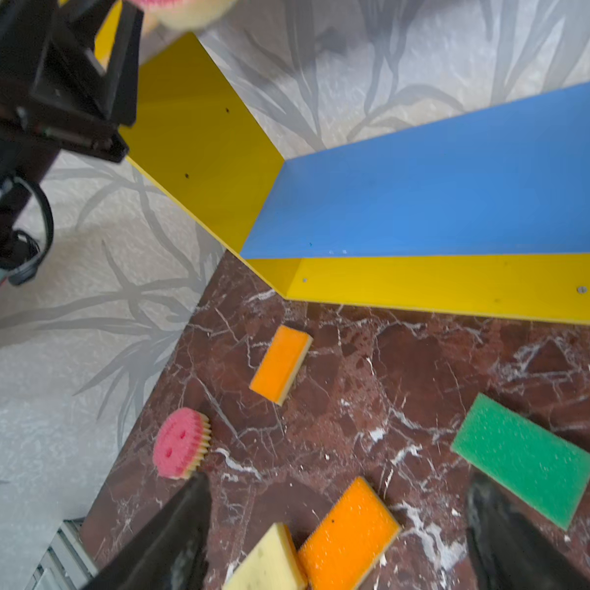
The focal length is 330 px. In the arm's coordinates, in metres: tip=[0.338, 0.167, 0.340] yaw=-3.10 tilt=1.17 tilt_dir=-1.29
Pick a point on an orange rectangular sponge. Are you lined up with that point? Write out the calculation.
Orange rectangular sponge: at (343, 547)
Spot straight below the gripper: (504, 543)
Offset right in the image ≈ -0.168 m
Offset up in the image ≈ -0.002 m
Image right, in the arm's axes = (cos(yaw), sin(yaw)) = (cos(-3.10), sin(-3.10)) = (-0.999, -0.042)
Image up, in the arm's axes = (-sin(yaw), cos(yaw)) = (0.042, -0.999)
Move = offset right × image right + offset up × image up = -0.168 × (-0.999, -0.042) + (-0.002) × (0.042, -0.999) = (0.168, 0.009) m
New position = tip + move = (0.338, 0.167) + (0.168, 0.009) = (0.506, 0.176) m
Length of the move = √(0.168² + 0.009²) = 0.168 m
Lined up (within 0.02 m)? 0.168 ≥ 0.02, so no
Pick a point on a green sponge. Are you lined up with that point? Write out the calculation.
Green sponge: at (537, 463)
Spot straight below the gripper: (504, 543)
Offset right in the image ≈ 0.049 m
Offset up in the image ≈ 0.058 m
Image right, in the arm's axes = (cos(yaw), sin(yaw)) = (cos(-3.10), sin(-3.10)) = (-0.999, -0.042)
Image up, in the arm's axes = (-sin(yaw), cos(yaw)) = (0.042, -0.999)
Move = offset right × image right + offset up × image up = 0.049 × (-0.999, -0.042) + 0.058 × (0.042, -0.999) = (-0.047, -0.060) m
New position = tip + move = (0.338, 0.167) + (-0.047, -0.060) = (0.291, 0.107) m
Length of the move = √((-0.047)² + (-0.060)²) = 0.076 m
Lined up (within 0.02 m)? 0.076 ≥ 0.02, so no
